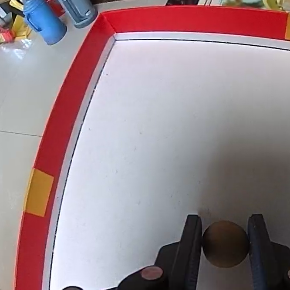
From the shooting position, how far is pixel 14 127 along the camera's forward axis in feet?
4.412

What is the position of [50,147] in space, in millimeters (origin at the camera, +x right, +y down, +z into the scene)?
(-58, 1, 154)

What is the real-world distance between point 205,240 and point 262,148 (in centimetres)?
5.9

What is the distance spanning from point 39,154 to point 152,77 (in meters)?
0.085

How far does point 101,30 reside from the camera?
178mm

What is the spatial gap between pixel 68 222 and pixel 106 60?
113mm

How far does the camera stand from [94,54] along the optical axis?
0.177 m

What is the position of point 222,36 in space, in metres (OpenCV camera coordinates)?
(0.047, -0.072, 0.161)

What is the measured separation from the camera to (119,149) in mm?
159

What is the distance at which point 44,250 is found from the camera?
0.483 ft

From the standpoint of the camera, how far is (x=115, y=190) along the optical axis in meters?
0.151

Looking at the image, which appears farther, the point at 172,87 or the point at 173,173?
the point at 172,87

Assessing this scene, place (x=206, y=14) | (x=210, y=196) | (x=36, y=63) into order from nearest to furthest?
(x=210, y=196) → (x=206, y=14) → (x=36, y=63)

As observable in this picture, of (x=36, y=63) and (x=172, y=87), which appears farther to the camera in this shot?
(x=36, y=63)

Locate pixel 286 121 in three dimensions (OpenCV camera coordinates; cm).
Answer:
(7.7, -1.4, 13.2)

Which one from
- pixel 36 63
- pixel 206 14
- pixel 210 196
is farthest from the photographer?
pixel 36 63

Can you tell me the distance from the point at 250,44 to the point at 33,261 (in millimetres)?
191

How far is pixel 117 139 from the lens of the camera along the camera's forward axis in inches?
6.38

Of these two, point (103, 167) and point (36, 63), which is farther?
point (36, 63)

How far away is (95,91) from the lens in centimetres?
18.2

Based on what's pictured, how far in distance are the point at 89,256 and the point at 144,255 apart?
34 millimetres

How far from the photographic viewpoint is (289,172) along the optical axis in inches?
4.79

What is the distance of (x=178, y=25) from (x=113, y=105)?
6.8 centimetres
